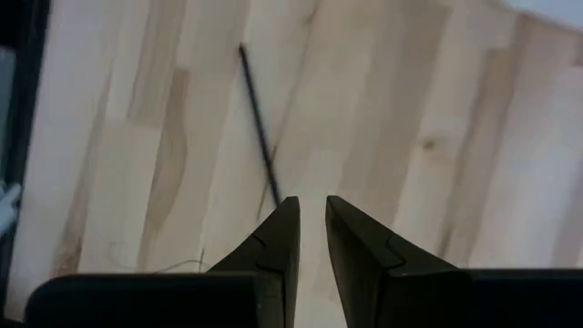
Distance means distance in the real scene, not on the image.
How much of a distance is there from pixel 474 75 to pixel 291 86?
125mm

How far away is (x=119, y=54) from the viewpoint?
220 mm

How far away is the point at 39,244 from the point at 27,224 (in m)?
0.019

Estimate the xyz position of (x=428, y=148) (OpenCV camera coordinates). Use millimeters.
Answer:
(96, -11, 204)

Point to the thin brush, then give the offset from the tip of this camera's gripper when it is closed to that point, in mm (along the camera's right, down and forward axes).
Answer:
[258,123], offset (-34, -49, 109)

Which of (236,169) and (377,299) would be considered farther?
(236,169)

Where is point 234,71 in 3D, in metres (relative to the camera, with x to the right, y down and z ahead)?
(-0.040, -0.068, 0.216)

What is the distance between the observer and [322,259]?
0.224 m

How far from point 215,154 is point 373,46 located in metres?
0.136

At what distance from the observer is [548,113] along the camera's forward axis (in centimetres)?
19.8

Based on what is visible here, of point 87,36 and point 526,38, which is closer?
point 526,38

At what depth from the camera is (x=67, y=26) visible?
0.725 ft

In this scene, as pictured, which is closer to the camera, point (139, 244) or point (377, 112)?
point (377, 112)

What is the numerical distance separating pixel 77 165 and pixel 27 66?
0.083 m

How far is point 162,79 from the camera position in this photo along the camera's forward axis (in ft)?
0.722

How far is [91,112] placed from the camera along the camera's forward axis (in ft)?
0.741

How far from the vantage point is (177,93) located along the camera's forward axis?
0.220 m

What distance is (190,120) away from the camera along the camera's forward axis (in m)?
0.221
